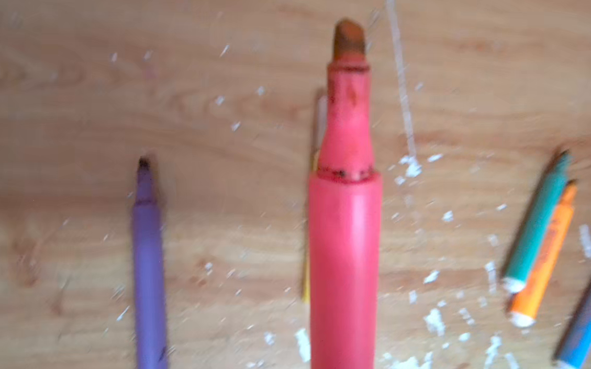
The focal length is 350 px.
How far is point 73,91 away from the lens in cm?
22.7

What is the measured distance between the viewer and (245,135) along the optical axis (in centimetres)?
24.0

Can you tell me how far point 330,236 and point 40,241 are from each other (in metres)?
0.21

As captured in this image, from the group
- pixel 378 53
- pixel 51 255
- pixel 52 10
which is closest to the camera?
pixel 51 255

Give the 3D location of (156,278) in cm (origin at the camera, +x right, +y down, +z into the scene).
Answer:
(-7.7, 5.1, 20.6)

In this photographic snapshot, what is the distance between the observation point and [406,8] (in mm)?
276

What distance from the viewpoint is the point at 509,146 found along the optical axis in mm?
275

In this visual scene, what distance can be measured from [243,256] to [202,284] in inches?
1.13

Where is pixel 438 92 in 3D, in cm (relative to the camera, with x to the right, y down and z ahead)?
(11.3, -6.6, 27.0)

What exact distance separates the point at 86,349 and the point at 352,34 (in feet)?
0.72

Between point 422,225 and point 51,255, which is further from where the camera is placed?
point 422,225

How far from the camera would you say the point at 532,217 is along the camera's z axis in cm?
26.1

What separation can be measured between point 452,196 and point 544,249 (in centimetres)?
8.4

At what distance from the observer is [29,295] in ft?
0.68

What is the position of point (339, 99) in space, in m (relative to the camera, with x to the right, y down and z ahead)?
(0.008, -0.014, 0.065)

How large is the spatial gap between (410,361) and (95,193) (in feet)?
0.74

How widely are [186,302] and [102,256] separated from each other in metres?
0.05

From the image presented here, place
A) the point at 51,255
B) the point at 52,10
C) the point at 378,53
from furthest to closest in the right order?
the point at 378,53 → the point at 52,10 → the point at 51,255

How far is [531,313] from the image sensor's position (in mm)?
240

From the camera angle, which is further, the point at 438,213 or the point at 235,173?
the point at 438,213

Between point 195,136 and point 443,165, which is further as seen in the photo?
point 443,165

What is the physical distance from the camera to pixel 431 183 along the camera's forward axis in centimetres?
25.8

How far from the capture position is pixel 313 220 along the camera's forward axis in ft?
0.23
